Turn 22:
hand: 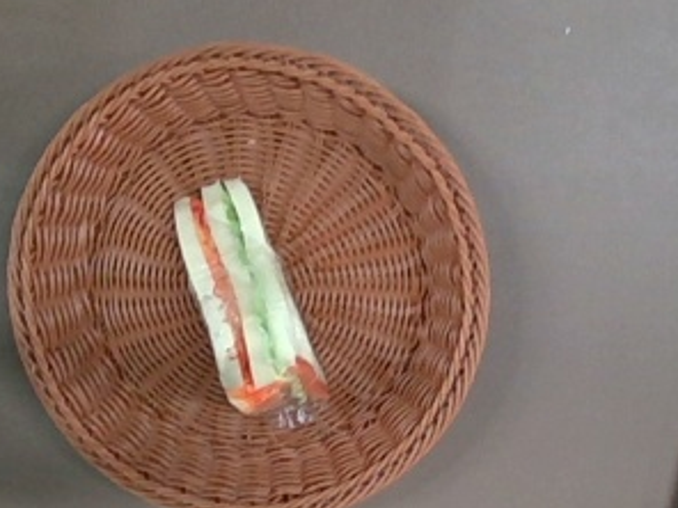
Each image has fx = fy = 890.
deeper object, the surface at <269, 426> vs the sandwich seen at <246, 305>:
the surface at <269, 426>
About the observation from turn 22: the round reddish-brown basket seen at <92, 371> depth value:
58.0 centimeters
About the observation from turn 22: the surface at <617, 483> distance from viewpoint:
59.2 centimeters
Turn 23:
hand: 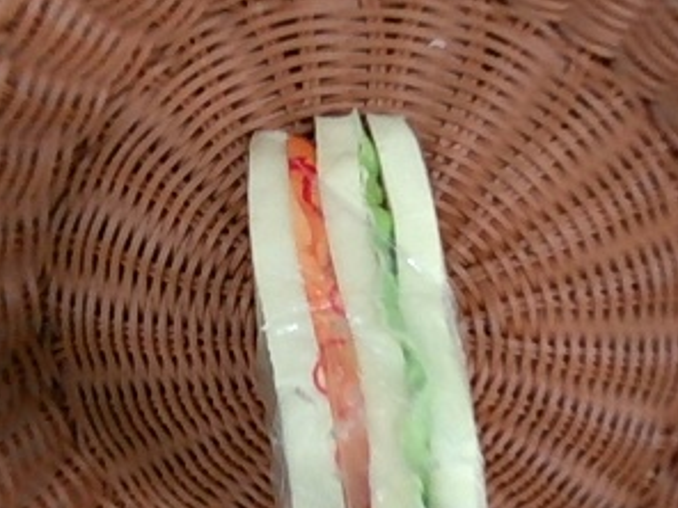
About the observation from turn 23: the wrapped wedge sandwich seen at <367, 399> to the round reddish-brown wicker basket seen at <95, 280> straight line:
12.4 centimeters
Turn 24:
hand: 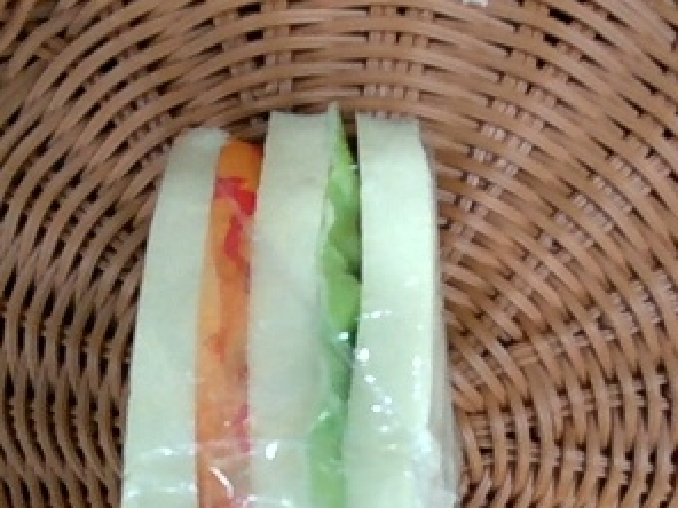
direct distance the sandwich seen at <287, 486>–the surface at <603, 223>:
9.4 centimeters
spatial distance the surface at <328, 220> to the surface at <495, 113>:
5.4 centimeters
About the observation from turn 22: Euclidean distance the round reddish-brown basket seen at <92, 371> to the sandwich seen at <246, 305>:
13.7 centimeters
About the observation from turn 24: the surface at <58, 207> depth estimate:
19.5 centimeters
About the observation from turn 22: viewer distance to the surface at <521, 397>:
59.1 centimeters
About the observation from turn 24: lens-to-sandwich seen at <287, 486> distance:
12.2 centimeters
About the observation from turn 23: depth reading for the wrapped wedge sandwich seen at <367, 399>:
20.7 centimeters
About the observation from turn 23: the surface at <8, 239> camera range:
28.2 centimeters
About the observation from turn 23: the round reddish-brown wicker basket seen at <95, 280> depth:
29.3 centimeters
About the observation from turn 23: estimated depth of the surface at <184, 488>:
30.3 centimeters
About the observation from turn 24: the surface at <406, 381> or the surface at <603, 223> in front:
the surface at <406, 381>
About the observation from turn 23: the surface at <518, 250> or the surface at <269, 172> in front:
the surface at <269, 172>
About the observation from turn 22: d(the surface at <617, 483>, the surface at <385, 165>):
26.8 centimeters
